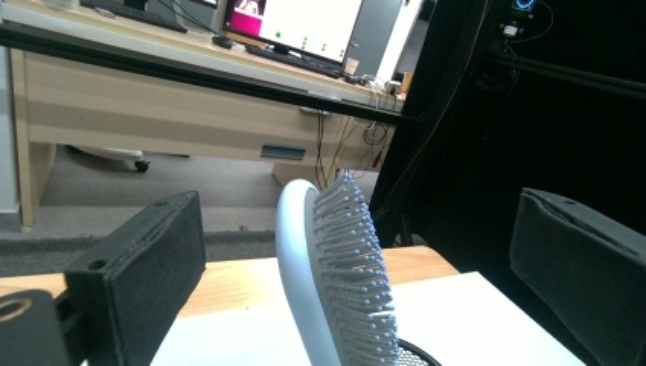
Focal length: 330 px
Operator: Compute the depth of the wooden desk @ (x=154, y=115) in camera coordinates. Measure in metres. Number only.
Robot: 1.188
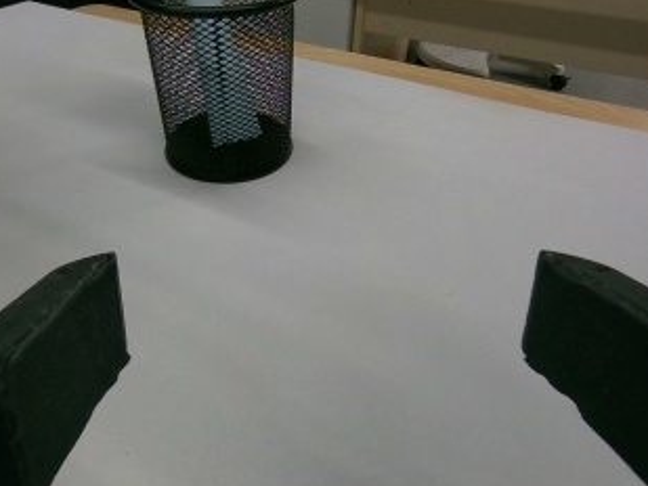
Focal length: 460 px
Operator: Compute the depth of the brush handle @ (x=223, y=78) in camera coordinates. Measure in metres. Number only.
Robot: 0.231
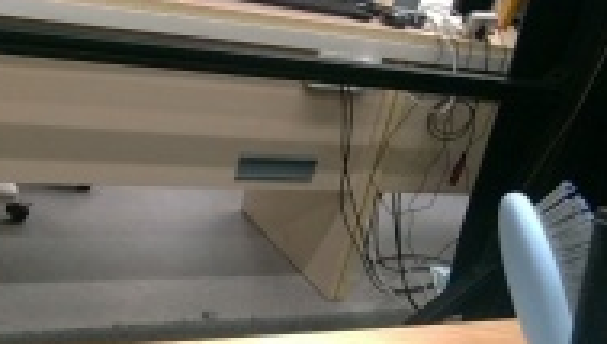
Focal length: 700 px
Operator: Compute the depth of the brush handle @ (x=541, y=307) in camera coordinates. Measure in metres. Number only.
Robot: 0.325
